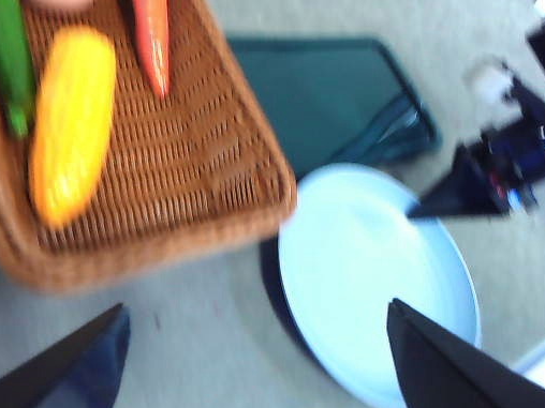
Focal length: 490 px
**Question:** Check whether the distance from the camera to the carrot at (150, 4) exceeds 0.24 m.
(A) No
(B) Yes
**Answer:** B

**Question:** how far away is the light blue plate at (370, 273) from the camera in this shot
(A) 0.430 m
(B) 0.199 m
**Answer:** A

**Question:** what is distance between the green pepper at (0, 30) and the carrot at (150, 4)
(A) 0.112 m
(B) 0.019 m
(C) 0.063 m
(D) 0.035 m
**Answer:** A

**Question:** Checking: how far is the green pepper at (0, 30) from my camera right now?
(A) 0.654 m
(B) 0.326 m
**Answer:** B

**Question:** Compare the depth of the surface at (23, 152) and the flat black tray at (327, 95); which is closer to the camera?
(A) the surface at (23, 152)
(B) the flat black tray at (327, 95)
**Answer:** A

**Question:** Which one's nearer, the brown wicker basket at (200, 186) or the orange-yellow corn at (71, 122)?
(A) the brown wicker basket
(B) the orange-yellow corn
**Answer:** B

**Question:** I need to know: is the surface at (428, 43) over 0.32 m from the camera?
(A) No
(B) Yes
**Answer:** B

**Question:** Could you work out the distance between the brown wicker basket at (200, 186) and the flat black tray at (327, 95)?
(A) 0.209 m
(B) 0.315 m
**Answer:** A

